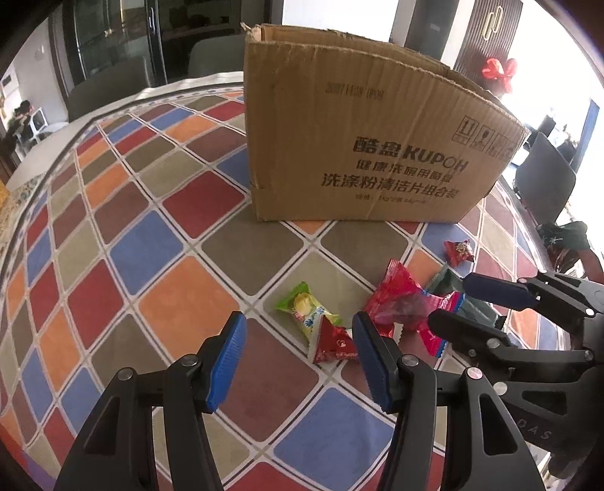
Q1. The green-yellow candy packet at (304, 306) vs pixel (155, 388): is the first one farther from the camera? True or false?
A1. true

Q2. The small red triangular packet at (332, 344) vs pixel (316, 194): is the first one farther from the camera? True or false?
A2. false

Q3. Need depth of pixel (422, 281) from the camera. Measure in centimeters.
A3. 19.0 cm

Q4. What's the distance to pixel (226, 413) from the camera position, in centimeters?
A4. 12.7 cm

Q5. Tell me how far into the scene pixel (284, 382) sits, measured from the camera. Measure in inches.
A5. 5.6 in

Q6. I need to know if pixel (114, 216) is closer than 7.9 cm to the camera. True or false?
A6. false

